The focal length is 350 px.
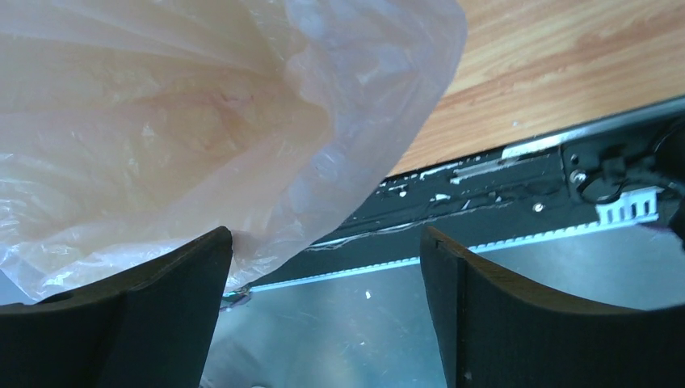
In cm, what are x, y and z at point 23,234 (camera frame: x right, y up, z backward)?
(-16.9, -2.3, -18.4)

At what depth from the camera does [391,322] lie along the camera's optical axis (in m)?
0.54

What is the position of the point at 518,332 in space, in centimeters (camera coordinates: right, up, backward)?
(3.6, -2.9, -7.0)

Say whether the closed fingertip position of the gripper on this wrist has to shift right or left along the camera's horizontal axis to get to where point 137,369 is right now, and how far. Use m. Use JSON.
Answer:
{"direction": "left", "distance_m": 0.041}

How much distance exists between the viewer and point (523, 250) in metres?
0.42

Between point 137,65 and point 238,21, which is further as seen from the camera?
point 238,21

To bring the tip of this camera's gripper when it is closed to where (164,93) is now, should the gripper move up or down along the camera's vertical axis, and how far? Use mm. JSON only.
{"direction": "up", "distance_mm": 95}

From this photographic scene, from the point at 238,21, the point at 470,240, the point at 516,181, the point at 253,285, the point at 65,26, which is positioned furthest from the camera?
the point at 253,285

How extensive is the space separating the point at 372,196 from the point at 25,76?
0.33 metres

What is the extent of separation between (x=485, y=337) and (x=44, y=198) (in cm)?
23.2

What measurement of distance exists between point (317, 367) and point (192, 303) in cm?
62.5

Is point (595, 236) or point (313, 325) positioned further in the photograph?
point (313, 325)

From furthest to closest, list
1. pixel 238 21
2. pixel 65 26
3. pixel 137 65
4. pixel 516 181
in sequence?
1. pixel 516 181
2. pixel 238 21
3. pixel 137 65
4. pixel 65 26

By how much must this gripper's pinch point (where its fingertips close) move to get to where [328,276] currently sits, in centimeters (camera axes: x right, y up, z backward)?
(-1.0, -10.7, -37.1)

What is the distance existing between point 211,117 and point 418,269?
328mm

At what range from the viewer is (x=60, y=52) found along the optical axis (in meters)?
0.21

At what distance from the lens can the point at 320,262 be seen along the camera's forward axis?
1.663 ft

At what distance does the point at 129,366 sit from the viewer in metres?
0.08

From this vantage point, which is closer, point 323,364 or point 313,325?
point 313,325

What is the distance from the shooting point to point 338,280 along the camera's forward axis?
52.0 centimetres

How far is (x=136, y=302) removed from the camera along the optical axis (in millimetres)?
80

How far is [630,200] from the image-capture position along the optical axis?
35.8cm

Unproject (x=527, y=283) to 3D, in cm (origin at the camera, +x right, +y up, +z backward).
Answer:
(4.9, -2.4, -9.0)

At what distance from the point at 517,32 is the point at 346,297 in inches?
16.09

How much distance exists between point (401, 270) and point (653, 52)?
13.53 inches

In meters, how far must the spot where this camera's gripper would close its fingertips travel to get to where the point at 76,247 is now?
0.15

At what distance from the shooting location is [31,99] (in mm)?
201
